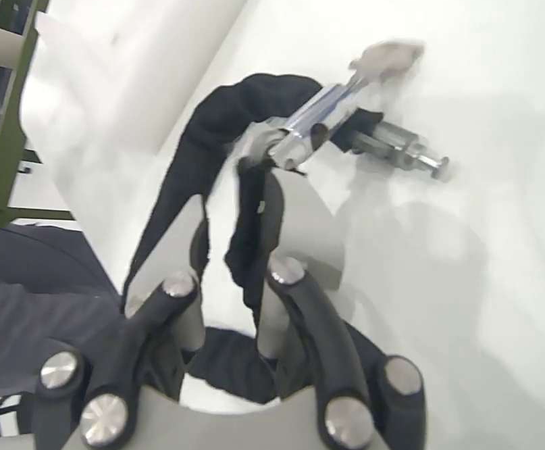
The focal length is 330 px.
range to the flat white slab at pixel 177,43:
0.206 m
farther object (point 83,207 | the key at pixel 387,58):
point 83,207
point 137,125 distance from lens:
0.232 m
